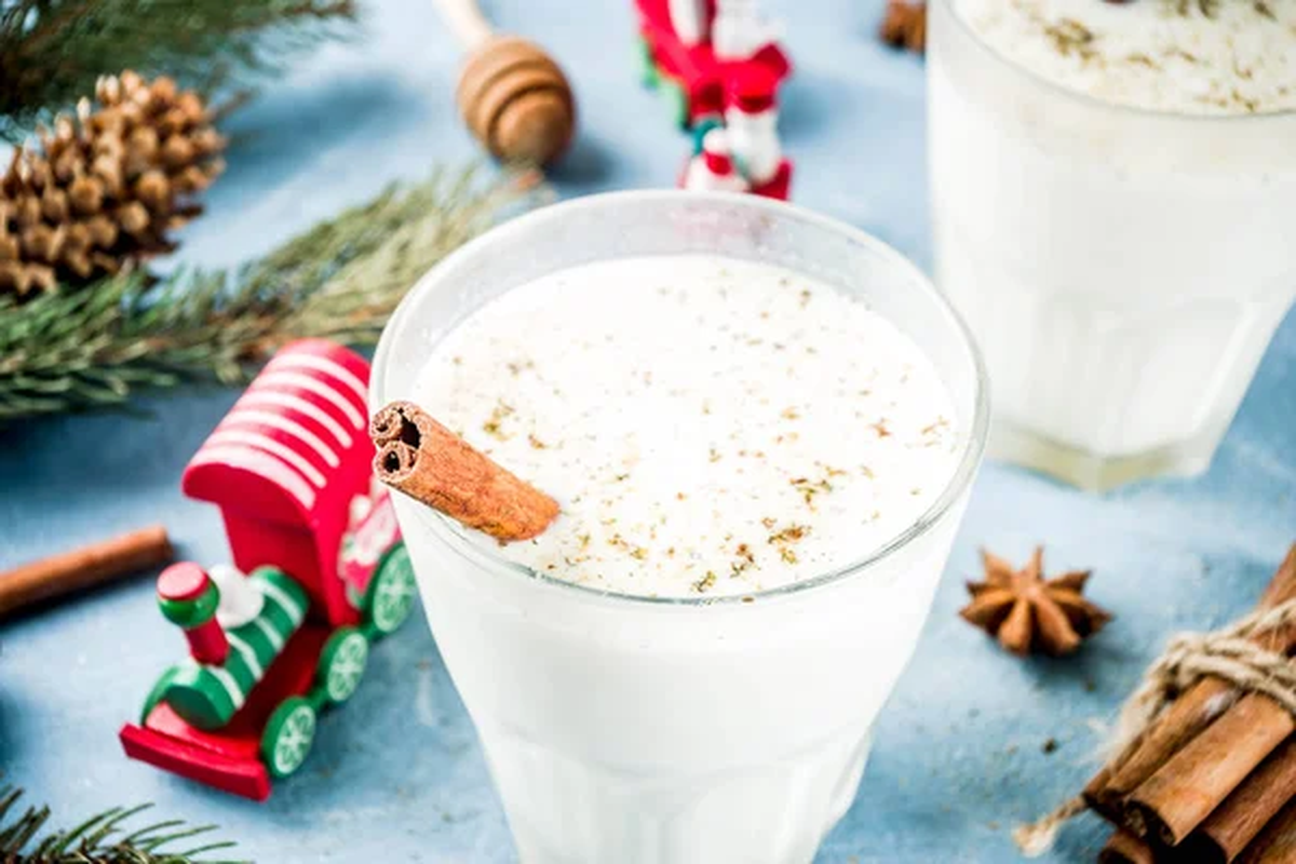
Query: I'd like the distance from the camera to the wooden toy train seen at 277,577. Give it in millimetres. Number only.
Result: 387
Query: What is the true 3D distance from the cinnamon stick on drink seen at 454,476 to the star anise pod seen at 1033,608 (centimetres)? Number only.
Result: 13.0
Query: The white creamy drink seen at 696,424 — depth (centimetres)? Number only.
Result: 34.0
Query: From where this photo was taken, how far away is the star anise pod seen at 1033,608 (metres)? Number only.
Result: 0.399
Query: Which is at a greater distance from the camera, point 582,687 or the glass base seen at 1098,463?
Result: glass base seen at 1098,463
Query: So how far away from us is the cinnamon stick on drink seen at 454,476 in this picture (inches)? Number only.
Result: 12.2
